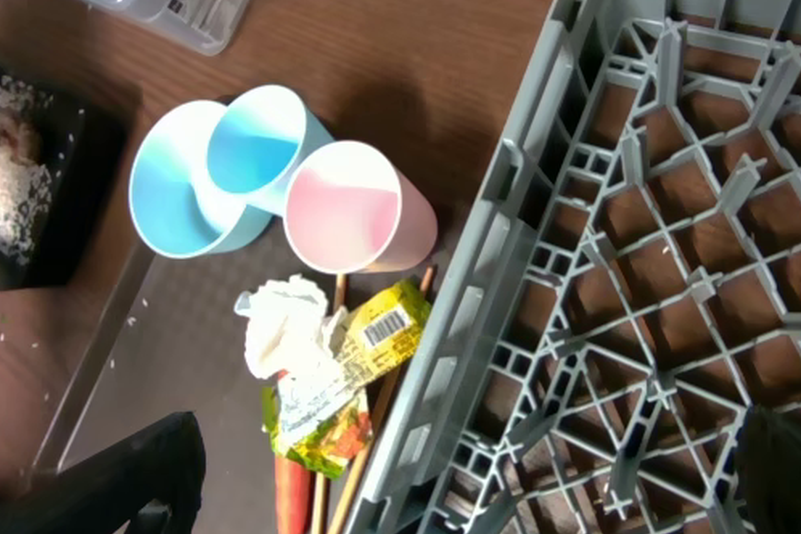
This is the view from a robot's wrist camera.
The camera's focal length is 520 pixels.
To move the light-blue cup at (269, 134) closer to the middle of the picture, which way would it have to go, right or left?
right

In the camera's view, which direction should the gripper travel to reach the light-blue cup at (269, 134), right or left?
left

